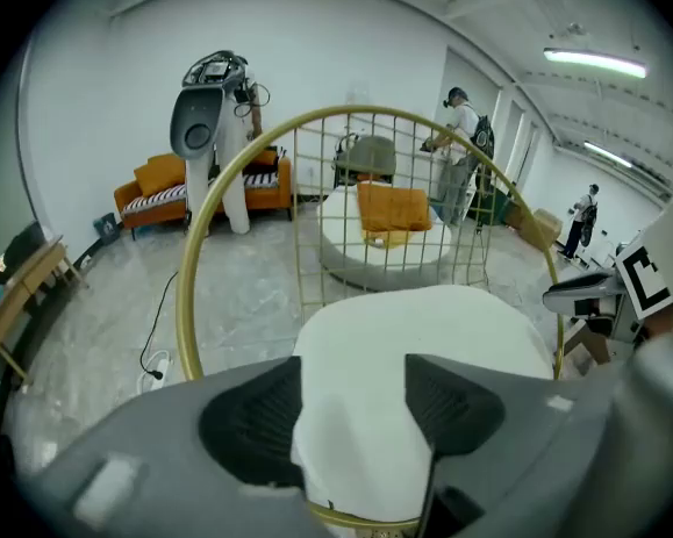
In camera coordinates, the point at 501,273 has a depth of 1.233 metres.
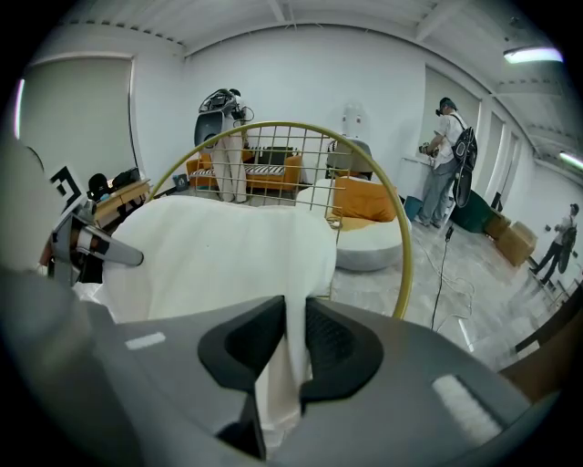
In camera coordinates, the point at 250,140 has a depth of 1.882 metres.
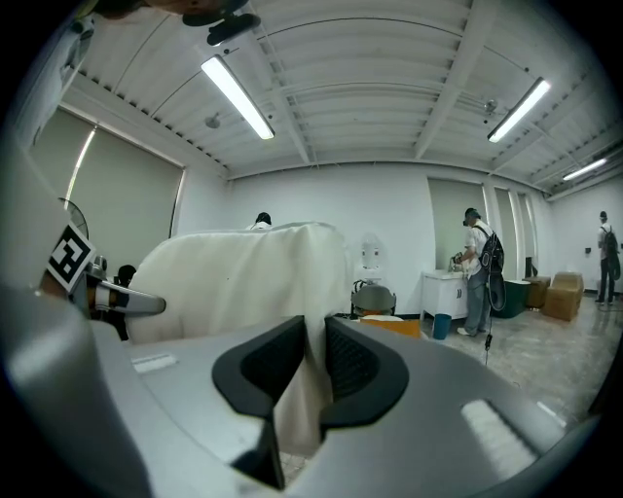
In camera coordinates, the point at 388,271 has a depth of 2.143 metres.
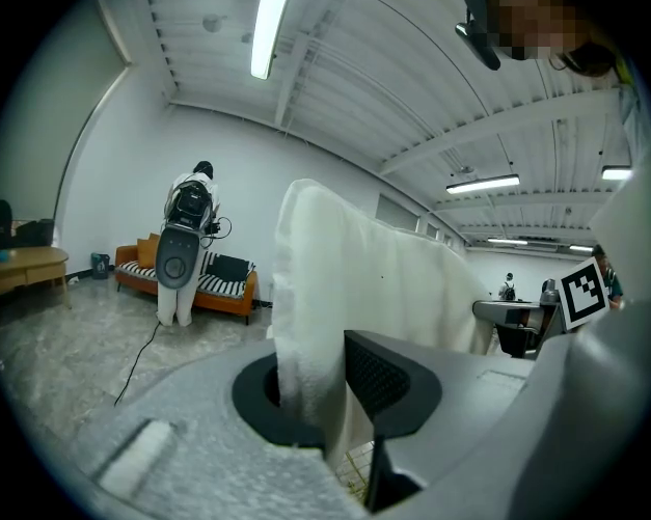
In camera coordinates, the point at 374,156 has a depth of 2.302 metres.
